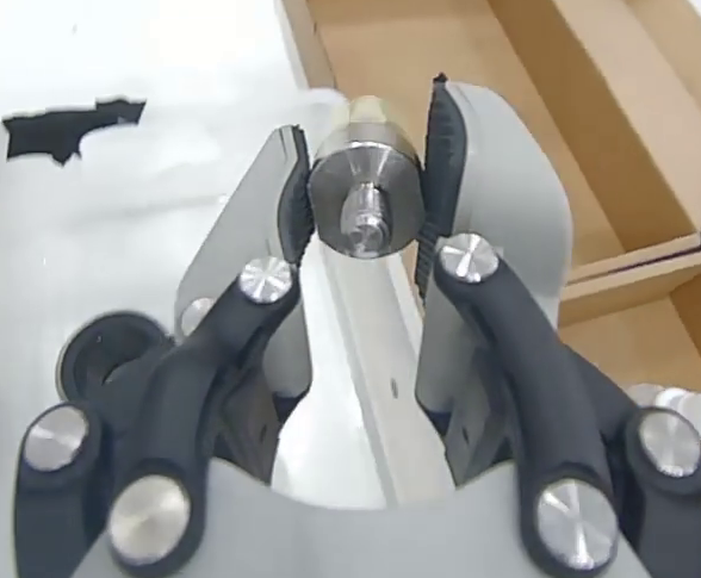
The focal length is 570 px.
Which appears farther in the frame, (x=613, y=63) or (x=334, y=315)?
(x=613, y=63)

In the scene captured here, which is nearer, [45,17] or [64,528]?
[64,528]

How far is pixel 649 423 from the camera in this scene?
0.076 m

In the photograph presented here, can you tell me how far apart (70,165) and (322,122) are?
14.1 cm

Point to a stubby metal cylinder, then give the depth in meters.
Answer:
(358, 197), 0.108 meters

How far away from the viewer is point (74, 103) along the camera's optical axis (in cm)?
39.7

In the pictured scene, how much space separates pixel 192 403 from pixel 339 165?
5.2 cm

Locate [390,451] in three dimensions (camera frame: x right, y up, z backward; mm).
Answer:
(21, -88, -352)

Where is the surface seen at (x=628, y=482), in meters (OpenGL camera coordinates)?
(0.033, -0.023, -0.074)

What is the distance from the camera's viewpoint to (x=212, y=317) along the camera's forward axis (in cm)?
8.7

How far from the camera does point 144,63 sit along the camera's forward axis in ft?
1.367

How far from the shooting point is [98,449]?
7.8 cm

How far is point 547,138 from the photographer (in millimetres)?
450

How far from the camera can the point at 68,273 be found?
360 millimetres

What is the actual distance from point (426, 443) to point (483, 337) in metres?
0.222

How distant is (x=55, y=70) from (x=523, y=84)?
1.231ft

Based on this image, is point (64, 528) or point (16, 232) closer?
point (64, 528)

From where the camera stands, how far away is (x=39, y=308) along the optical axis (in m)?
0.351
